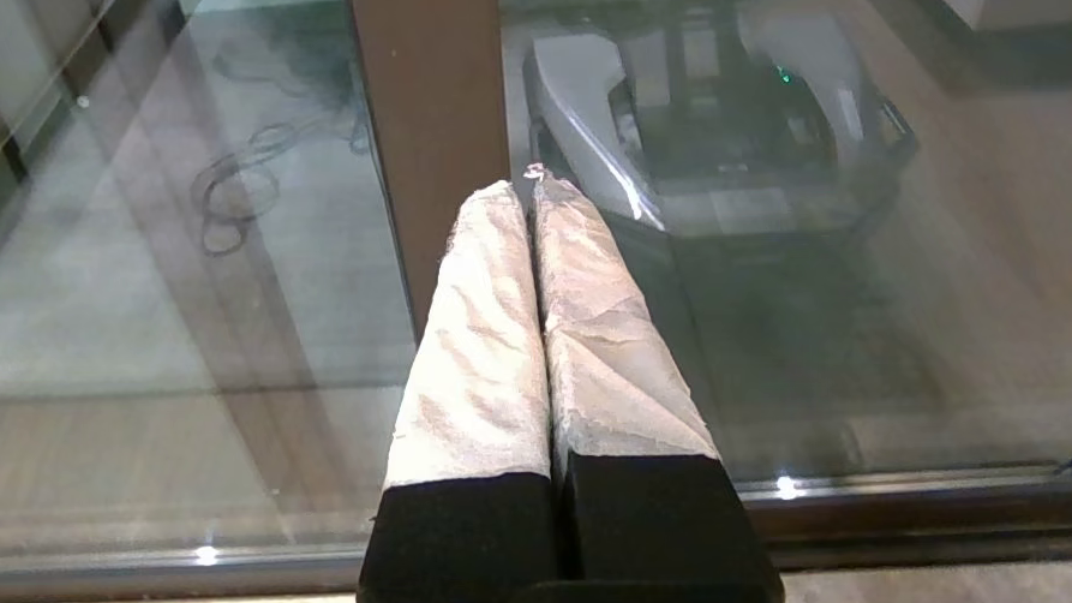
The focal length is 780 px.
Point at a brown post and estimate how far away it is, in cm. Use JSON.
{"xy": [418, 24], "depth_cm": 45.3}
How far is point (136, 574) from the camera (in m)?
1.068
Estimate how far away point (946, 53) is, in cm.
51.9
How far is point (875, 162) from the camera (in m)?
0.580
